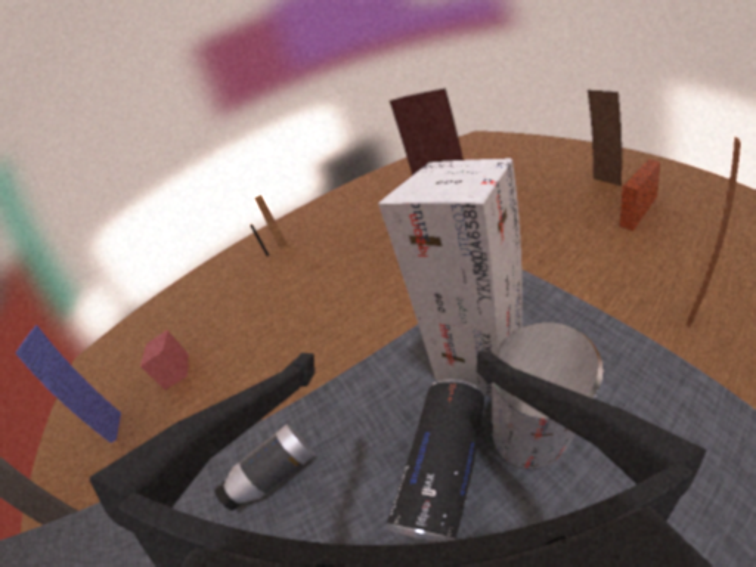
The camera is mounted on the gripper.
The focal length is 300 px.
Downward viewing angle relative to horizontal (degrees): 34
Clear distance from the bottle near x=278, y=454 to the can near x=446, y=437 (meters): 0.097
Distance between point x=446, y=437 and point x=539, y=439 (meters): 0.070
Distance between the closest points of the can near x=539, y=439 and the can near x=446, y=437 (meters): 0.010
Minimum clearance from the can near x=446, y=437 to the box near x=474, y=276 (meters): 0.013
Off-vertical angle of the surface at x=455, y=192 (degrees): 90
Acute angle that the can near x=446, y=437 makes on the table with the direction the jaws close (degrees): 71
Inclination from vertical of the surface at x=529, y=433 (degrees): 0
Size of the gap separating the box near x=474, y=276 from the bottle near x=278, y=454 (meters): 0.147
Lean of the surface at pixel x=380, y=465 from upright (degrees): 90
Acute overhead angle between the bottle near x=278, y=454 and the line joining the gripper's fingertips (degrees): 41
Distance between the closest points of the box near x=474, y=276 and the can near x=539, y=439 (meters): 0.012
